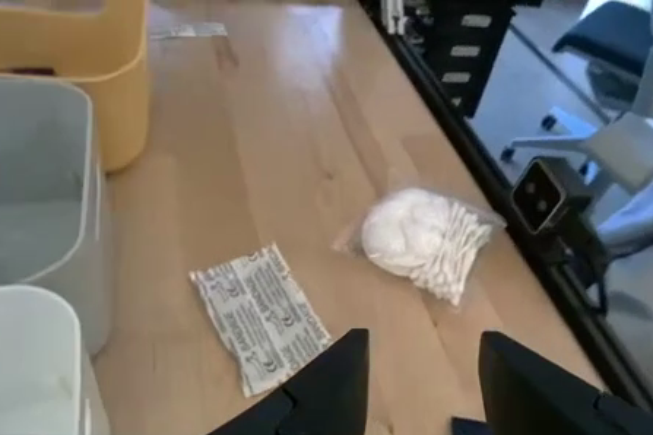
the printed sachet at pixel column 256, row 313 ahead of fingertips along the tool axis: 6.1 inches
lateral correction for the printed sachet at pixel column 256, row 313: left
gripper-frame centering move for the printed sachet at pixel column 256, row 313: left 3.3 inches / down 2.5 inches
